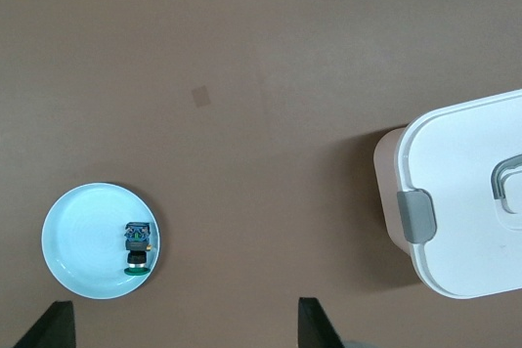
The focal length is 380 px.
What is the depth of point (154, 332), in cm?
61.2
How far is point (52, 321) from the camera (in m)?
0.131
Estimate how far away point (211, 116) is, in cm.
59.4
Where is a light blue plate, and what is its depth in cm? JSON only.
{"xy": [84, 251], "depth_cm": 60.1}
